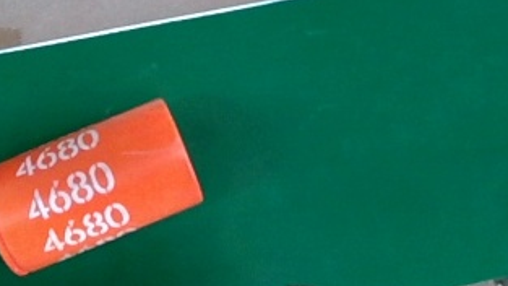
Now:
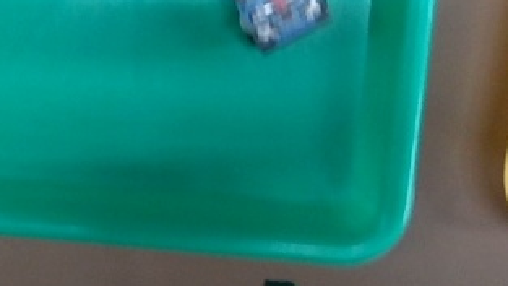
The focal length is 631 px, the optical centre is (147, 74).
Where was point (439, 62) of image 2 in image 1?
out of view
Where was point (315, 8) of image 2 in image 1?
out of view
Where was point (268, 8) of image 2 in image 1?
out of view
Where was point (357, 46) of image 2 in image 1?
out of view
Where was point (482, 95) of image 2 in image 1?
out of view
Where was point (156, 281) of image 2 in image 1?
out of view
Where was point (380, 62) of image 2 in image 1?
out of view
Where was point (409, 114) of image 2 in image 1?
out of view
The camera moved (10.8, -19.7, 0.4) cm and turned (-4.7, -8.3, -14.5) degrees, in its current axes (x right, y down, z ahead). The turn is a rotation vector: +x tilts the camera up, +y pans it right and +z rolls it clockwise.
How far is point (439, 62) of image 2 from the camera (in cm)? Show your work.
Same point in image 1: out of view, so can't triangulate
Depth ≈ 28.4 cm
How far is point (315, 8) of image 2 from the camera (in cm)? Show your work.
Same point in image 1: out of view, so can't triangulate
Depth ≈ 26.1 cm
